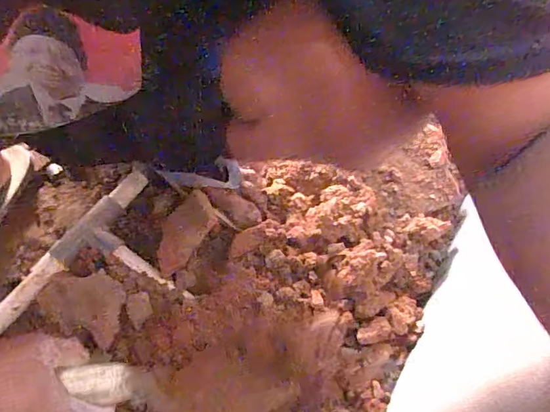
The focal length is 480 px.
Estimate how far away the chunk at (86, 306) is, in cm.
56.9
